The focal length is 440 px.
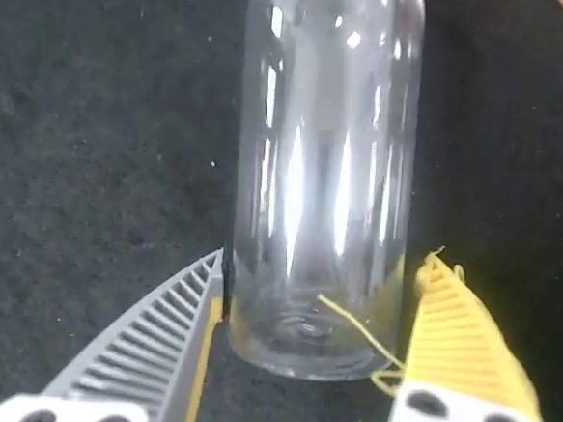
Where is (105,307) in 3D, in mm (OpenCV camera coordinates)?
(-55, 30, 138)

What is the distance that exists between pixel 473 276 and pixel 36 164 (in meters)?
0.138

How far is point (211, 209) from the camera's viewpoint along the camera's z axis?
13.4cm

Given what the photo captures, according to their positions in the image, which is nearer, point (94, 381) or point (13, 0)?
point (94, 381)

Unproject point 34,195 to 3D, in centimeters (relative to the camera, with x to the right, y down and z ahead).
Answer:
(-7.8, -0.5, 13.8)

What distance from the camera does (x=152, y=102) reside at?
5.25 inches

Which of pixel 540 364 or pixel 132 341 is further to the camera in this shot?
pixel 540 364

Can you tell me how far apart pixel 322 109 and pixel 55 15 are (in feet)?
0.297

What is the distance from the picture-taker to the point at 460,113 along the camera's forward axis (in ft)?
0.414

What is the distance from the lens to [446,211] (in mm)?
129

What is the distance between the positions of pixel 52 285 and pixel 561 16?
0.559 feet

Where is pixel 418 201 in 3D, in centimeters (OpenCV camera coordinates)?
(4.0, -0.3, 12.9)

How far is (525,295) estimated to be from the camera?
0.129m

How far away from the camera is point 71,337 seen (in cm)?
14.0

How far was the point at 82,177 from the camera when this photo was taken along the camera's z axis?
0.448 feet

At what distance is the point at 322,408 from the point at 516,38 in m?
0.122

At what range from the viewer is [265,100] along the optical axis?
11.7cm

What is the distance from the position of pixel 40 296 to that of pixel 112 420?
0.281 feet

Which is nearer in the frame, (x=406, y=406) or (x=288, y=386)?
(x=406, y=406)

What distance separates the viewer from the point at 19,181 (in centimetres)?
13.8

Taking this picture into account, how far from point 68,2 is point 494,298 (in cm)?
15.7
